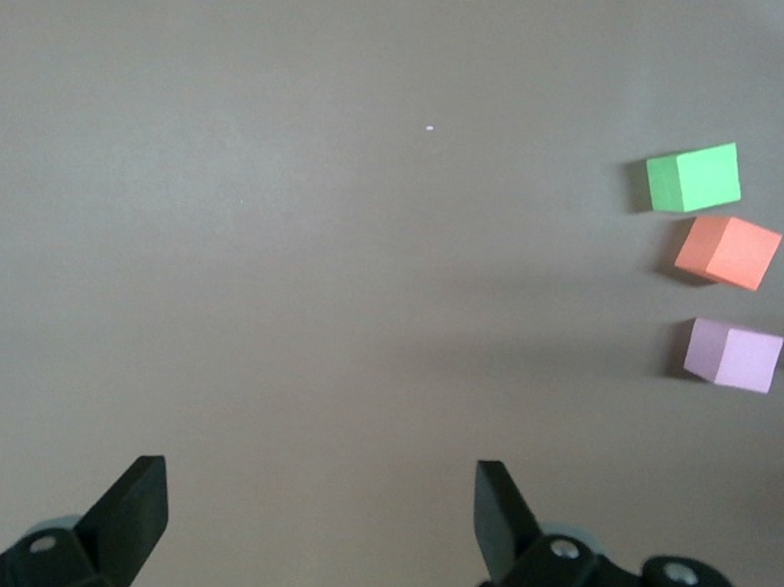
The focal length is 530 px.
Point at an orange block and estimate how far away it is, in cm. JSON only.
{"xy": [725, 249], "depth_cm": 55.4}
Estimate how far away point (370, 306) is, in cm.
63.2
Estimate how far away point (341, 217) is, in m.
0.619
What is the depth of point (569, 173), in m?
0.605
